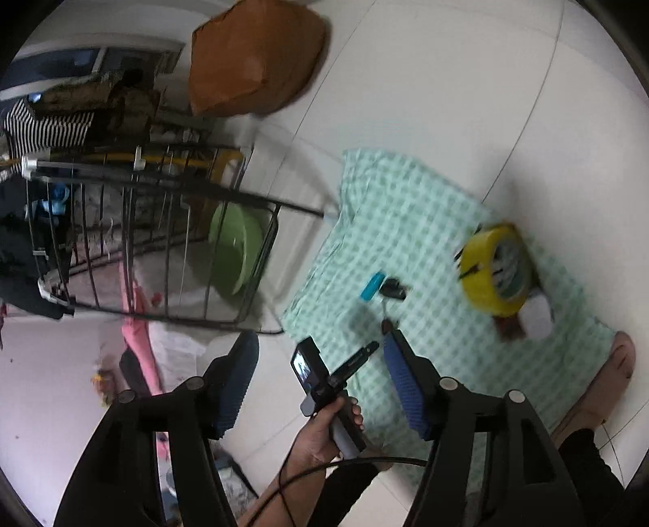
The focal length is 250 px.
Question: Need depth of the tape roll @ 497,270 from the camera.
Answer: 0.280 meters

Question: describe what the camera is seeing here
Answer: A top-down wide-angle view of a tiled floor with a green-and-white checkered cloth holding a yellow tape roll and a few small items, a metal rack with clothes to the left, a brown pouf, and a person's hand holding a black device near the gripper.

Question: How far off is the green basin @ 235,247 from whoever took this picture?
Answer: 0.964 meters

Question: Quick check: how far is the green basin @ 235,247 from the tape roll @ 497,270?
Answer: 0.903 meters

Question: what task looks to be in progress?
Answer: Someone seems to be using or setting up a handheld gripper over small items on a checkered cloth.

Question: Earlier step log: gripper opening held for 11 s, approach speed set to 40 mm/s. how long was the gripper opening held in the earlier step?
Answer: 11 s

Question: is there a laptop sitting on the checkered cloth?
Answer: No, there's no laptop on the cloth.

